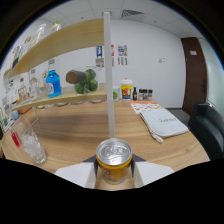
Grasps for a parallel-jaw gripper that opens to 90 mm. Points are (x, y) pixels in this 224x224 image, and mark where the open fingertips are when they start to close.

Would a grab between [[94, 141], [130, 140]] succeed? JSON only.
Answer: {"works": false, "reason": "misses"}

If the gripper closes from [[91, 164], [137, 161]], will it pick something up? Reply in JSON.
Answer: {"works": true}

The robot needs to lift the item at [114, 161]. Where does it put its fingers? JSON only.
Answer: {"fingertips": [[92, 160], [136, 159]]}

